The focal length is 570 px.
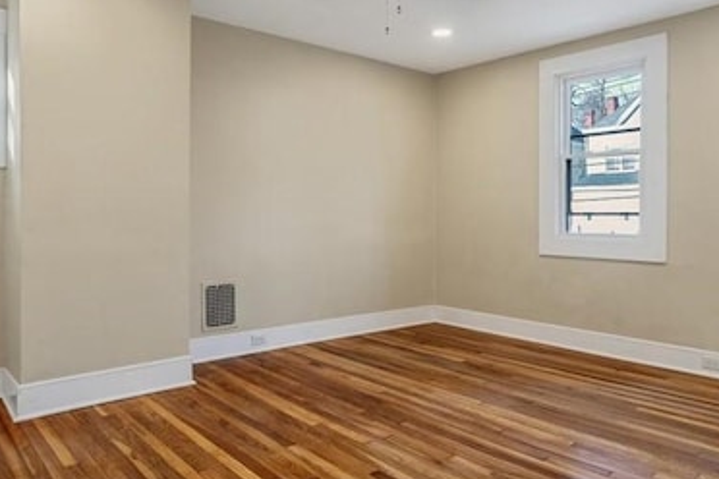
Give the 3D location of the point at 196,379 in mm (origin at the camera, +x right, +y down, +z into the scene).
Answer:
(-1157, 996, 4129)

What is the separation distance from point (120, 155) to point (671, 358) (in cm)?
423

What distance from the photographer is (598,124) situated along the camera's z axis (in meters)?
4.83

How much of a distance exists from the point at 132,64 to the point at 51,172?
2.80 ft

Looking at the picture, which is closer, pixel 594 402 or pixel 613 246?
pixel 594 402

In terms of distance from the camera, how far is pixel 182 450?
2.91 m

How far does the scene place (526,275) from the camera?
17.4ft

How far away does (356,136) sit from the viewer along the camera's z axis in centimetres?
554

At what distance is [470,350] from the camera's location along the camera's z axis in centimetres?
493

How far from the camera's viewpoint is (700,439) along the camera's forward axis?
2.94m

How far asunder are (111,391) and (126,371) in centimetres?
14

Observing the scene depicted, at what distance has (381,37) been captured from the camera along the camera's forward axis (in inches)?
194

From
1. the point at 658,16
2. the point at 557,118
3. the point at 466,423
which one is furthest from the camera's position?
the point at 557,118

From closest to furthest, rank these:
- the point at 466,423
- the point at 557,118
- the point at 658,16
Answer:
the point at 466,423 → the point at 658,16 → the point at 557,118

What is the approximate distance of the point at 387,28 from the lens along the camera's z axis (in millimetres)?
4634

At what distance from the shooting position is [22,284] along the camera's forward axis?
333 cm

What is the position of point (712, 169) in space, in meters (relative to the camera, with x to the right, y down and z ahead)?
(2.62, -0.52, 4.05)

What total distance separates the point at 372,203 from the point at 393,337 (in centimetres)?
134

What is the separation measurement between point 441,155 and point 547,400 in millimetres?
3243

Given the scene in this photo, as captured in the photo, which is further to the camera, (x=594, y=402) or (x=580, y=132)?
(x=580, y=132)

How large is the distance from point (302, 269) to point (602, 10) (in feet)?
10.7

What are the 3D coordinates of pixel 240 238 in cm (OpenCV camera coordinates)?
(-99, -1, 481)

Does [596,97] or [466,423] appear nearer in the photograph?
[466,423]
